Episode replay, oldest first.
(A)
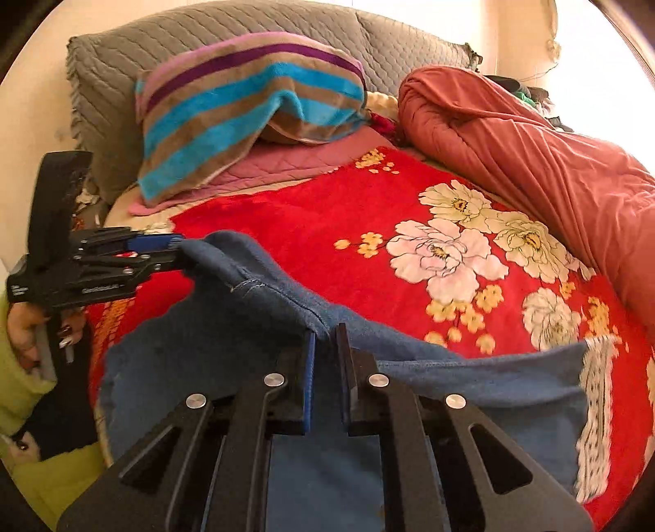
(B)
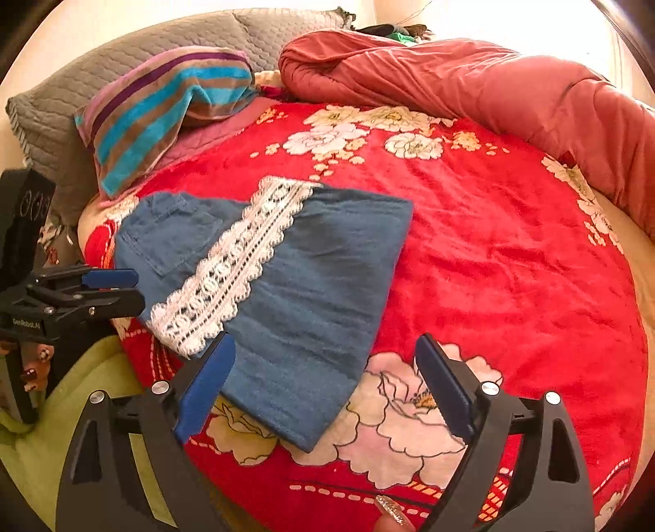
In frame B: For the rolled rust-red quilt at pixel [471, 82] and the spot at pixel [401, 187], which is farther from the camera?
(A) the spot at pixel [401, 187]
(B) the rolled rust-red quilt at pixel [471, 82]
(B) the rolled rust-red quilt at pixel [471, 82]
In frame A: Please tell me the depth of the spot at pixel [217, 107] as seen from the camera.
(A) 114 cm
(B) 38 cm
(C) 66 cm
(B) 38 cm
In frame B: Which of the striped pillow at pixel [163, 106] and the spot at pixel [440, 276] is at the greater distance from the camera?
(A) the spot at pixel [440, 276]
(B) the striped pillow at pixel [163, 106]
(B) the striped pillow at pixel [163, 106]
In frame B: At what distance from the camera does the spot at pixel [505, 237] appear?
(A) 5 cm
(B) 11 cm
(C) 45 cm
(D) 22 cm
(D) 22 cm
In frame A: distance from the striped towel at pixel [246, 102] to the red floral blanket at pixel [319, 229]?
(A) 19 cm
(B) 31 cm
(B) 31 cm
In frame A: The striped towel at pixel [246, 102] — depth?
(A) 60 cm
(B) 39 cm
(B) 39 cm
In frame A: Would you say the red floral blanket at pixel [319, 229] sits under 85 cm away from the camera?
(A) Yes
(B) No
(A) Yes
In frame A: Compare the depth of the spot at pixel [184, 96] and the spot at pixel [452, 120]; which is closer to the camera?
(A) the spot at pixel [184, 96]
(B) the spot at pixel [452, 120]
(A) the spot at pixel [184, 96]
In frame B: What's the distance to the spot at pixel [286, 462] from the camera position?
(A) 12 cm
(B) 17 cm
(A) 12 cm
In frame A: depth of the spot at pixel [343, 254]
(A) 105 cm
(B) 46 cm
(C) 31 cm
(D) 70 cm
(C) 31 cm
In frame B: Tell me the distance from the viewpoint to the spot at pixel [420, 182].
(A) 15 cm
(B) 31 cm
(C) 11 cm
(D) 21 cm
(B) 31 cm
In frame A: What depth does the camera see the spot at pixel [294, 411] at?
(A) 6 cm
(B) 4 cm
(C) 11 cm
(A) 6 cm
